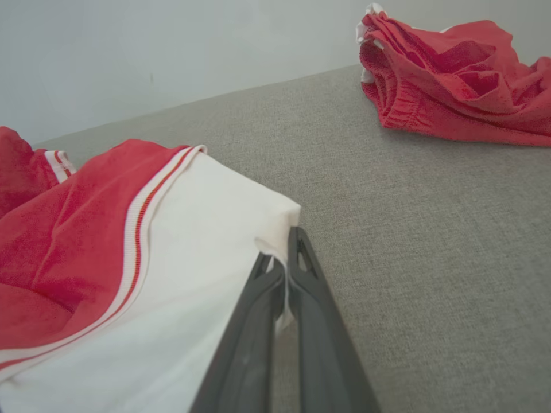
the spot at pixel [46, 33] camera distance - 49 centimeters
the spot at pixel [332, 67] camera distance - 53 centimeters
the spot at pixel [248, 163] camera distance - 23 centimeters
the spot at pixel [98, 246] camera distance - 16 centimeters
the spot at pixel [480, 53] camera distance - 17 centimeters
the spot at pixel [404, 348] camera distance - 12 centimeters
